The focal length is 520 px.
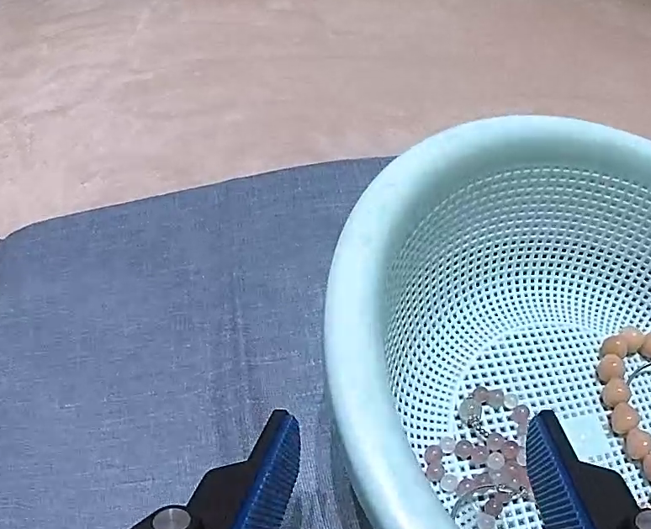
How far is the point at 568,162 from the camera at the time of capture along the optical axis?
0.623ft

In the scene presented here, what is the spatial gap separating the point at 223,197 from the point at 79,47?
31.1 cm

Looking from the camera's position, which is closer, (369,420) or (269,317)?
(369,420)

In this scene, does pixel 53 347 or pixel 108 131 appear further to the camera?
pixel 108 131

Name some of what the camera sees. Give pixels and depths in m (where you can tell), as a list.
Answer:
- peach bead bracelet [622,397]
- pink plush cover [286,65]: 0.382 m
- blue cloth [76,351]: 0.205 m
- pale pink bead bracelet [488,460]
- mint green perforated basket [412,216]: 0.156 m

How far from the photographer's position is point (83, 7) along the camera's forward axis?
531mm

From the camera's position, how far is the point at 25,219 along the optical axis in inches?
10.45

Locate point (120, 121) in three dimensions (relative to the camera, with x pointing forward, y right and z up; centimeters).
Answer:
(32.9, -14.3, 9.7)

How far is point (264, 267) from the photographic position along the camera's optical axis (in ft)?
0.77

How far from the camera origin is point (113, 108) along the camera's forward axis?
13.46 inches

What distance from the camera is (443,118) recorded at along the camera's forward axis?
1.090 ft

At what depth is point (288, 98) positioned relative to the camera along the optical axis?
0.34 meters

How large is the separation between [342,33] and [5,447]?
0.40 m

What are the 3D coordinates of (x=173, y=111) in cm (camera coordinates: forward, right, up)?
(33.4, -10.5, 10.3)

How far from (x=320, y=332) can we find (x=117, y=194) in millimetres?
147

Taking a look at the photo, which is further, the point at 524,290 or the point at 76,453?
the point at 524,290

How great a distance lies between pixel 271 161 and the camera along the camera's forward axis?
29.1cm

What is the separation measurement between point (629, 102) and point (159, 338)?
0.40m
